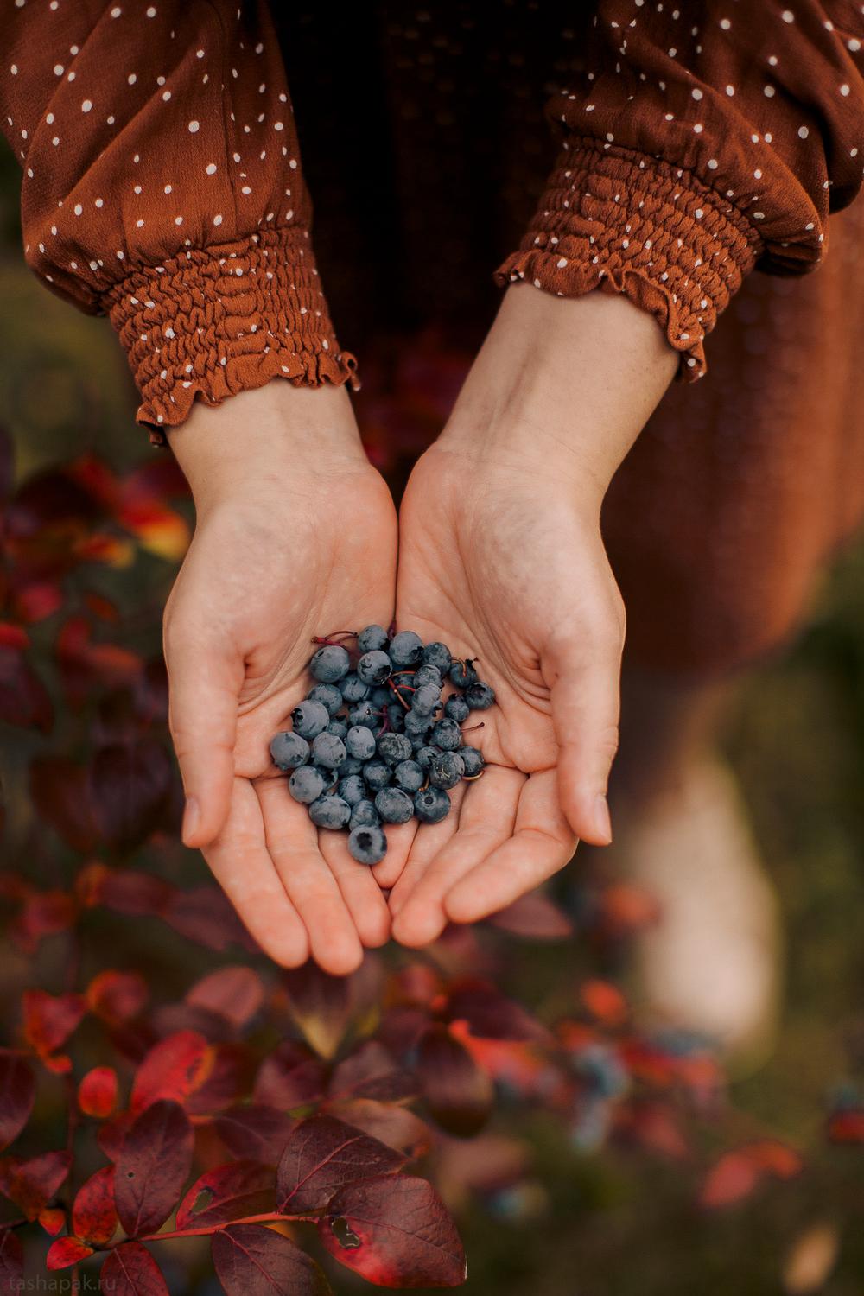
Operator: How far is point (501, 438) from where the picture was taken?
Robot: About 0.454 m
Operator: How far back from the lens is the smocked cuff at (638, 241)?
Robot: About 0.421 m
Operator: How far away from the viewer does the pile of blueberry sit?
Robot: About 0.477 m
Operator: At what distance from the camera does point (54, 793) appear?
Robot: About 0.453 m
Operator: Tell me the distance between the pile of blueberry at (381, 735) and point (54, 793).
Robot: About 0.104 m
